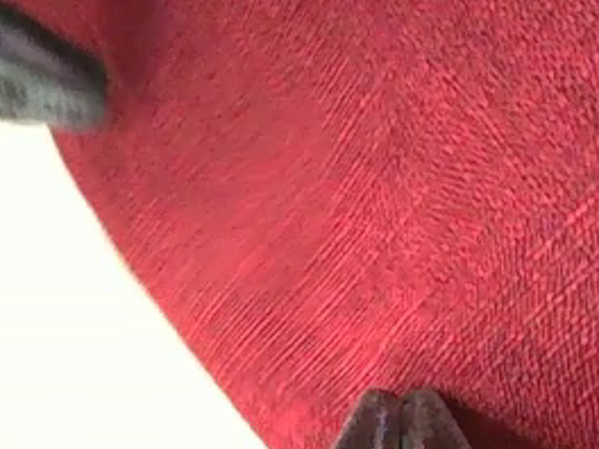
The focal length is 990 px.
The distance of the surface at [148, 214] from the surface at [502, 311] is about 88 mm.
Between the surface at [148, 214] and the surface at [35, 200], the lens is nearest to the surface at [148, 214].
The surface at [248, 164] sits 172 mm from the camera.
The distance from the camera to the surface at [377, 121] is 145 mm.
